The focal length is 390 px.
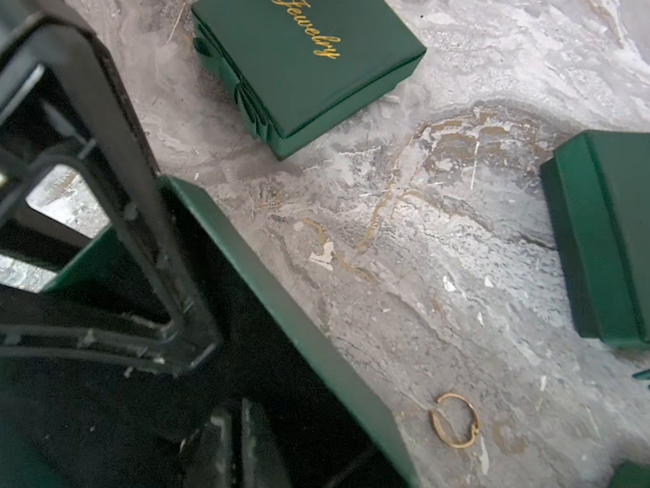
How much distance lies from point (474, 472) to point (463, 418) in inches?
0.77

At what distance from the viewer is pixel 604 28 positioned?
268 mm

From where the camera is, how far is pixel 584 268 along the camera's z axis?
205 millimetres

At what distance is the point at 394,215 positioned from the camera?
0.213m

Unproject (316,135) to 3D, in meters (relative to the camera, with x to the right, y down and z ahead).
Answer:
(-0.006, -0.053, 0.202)

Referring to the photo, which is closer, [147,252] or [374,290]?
[147,252]

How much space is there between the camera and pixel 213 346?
0.103 m

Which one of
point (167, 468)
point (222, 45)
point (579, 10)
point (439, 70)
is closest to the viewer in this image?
point (167, 468)

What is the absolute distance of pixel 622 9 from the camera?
27.5cm

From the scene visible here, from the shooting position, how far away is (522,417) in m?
0.203

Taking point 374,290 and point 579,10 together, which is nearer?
point 374,290

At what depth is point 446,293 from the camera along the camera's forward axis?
0.209 m

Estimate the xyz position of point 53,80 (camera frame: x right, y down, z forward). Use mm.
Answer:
(-43, -24, 52)

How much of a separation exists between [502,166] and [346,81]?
0.101 m

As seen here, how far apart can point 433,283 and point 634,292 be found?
0.237ft

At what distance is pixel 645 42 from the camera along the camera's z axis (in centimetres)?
27.1

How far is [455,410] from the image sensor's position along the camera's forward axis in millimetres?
197

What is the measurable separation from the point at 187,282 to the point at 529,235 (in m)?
0.191

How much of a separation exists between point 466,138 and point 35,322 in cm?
22.2

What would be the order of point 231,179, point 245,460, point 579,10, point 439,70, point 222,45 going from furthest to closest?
point 579,10 → point 439,70 → point 231,179 → point 222,45 → point 245,460

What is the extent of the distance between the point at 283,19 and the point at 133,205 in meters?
0.149

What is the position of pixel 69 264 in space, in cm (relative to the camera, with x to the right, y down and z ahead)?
(-6.2, 0.5, 8.3)

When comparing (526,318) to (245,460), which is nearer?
(245,460)
